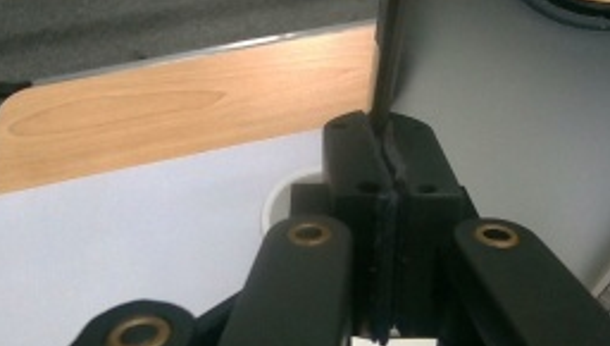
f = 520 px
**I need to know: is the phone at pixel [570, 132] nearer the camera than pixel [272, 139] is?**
Yes

